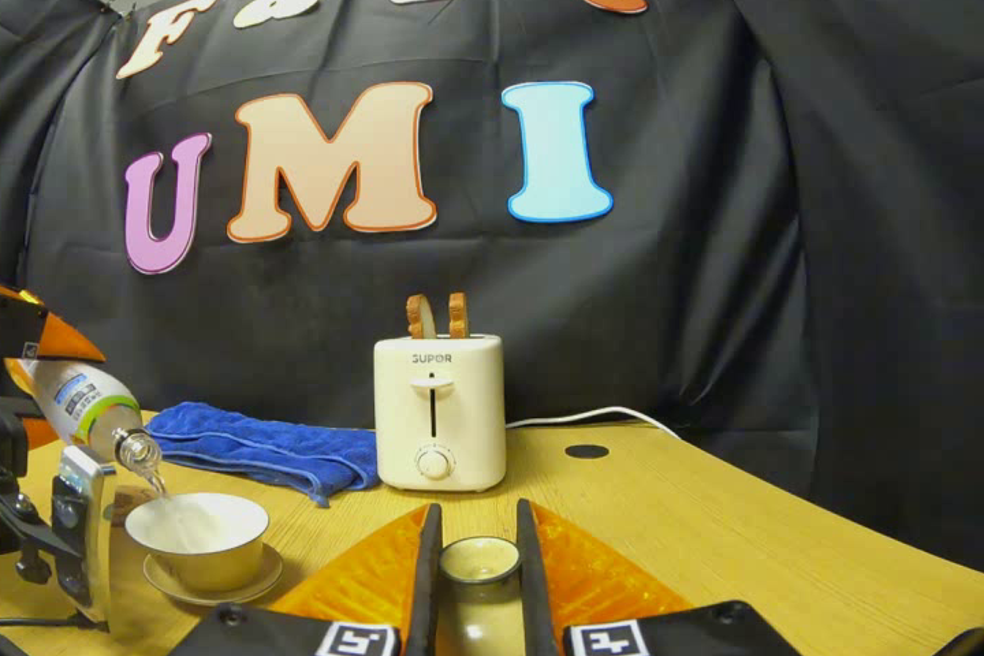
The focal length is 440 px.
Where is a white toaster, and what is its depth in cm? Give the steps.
Location: (436, 373)
Opposite edges: (374, 414), (503, 411)
Size in the image = √((503 - 374)² + (414 - 411)²) = 129 px
True size ≈ 13.2 cm
Depth = focal length × true size / size in the image = 440 × 13.2 / 129 = 45.0 cm
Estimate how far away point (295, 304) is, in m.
0.79
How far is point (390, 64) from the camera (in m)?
0.79
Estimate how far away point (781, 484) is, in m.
0.57
